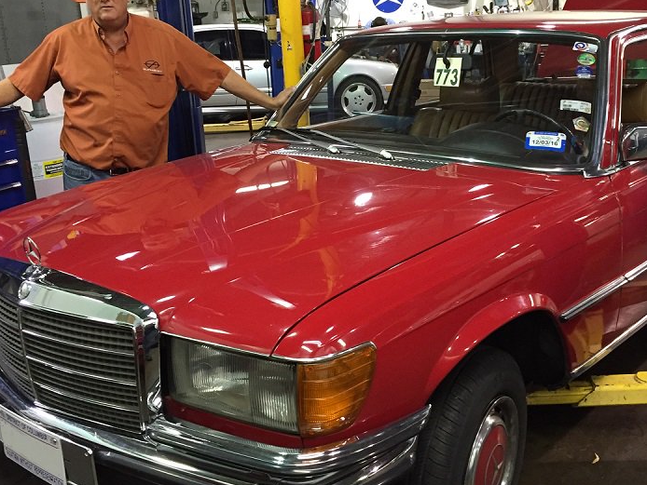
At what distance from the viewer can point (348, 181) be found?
247 cm

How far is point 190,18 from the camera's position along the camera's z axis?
4.75 m

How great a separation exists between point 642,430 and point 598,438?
0.20m

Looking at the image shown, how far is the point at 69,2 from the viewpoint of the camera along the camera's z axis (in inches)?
284

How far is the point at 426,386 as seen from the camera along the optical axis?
5.69 feet

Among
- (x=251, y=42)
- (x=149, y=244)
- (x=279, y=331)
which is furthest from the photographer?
(x=251, y=42)

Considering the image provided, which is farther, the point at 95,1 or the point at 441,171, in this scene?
the point at 95,1

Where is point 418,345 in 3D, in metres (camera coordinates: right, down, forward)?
(0.22, 0.24, 1.69)

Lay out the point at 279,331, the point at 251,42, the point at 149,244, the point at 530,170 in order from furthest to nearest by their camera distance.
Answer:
the point at 251,42, the point at 530,170, the point at 149,244, the point at 279,331

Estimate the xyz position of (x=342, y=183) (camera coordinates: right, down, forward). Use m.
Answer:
(0.06, -0.20, 2.44)

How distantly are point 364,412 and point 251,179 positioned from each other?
3.95ft

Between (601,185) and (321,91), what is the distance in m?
1.43

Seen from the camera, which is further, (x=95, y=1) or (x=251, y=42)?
(x=251, y=42)

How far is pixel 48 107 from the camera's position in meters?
4.76

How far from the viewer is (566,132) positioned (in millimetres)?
2489

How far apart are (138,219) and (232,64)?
967 centimetres

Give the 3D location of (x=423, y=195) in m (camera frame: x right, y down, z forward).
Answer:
(0.31, -0.14, 2.25)

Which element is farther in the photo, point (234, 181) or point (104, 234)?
point (234, 181)

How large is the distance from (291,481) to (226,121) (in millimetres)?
10108

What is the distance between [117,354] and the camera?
1.73 metres

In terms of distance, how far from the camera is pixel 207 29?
37.9 feet

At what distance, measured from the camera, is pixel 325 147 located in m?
2.89

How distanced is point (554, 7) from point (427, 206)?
474 inches
